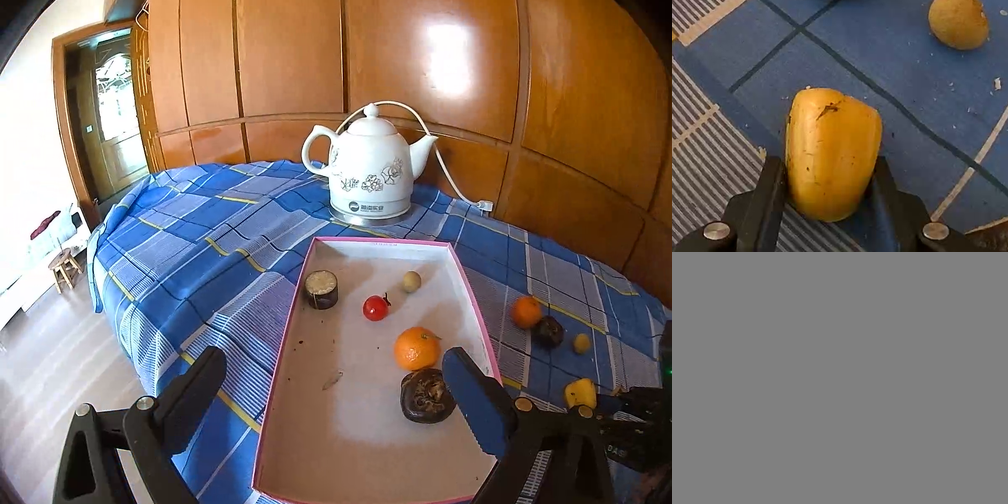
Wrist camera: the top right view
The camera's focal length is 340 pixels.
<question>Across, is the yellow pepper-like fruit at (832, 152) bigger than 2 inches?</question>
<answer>no</answer>
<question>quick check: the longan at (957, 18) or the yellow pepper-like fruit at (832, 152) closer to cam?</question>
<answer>the yellow pepper-like fruit</answer>
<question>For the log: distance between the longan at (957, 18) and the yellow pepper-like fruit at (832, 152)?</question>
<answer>3.1 inches</answer>
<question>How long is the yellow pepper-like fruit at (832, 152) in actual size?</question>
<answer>1.7 inches</answer>
